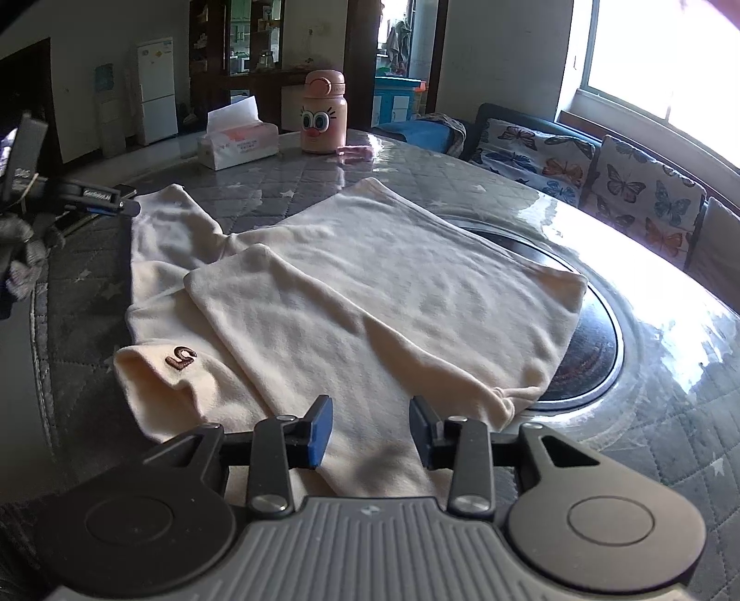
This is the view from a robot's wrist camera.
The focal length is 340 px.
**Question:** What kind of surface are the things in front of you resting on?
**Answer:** They are on a table with a shiny cover that has a quilted pattern and small stars.

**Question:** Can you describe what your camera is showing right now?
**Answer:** A cream piece of clothing lies partly folded on a table in front of my gripper, with a tissue box and a pink bottle with a cartoon face behind it, and another robot gripper at the left.

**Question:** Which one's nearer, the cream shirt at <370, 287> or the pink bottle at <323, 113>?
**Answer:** the cream shirt

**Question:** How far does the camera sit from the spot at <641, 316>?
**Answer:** 28.7 centimetres

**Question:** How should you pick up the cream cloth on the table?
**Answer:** Pinch an edge and lift gently.

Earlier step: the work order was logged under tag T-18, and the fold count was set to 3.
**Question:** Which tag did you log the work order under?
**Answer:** Tag T-18.

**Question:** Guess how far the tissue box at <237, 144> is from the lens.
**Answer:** 47.9 centimetres

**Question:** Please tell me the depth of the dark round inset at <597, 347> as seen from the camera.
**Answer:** 25.1 centimetres

